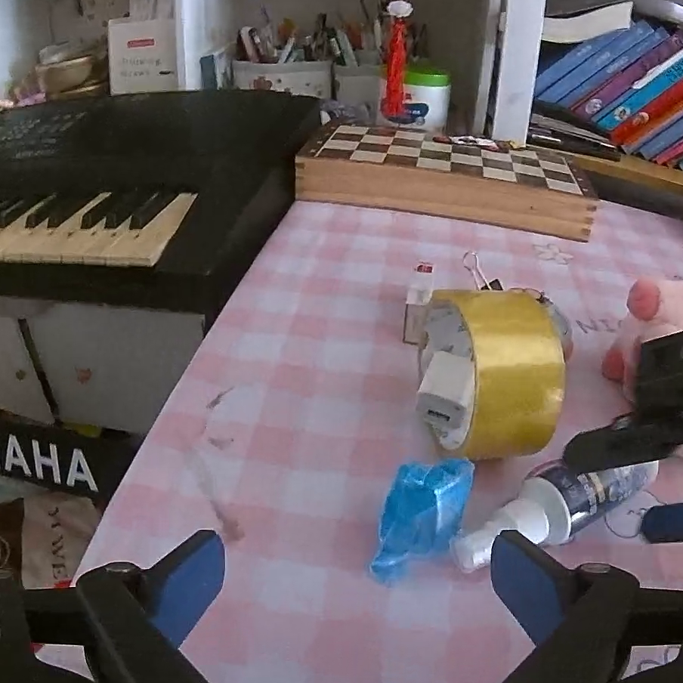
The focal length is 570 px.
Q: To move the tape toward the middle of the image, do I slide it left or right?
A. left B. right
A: A.
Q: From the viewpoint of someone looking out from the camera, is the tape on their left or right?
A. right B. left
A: A.
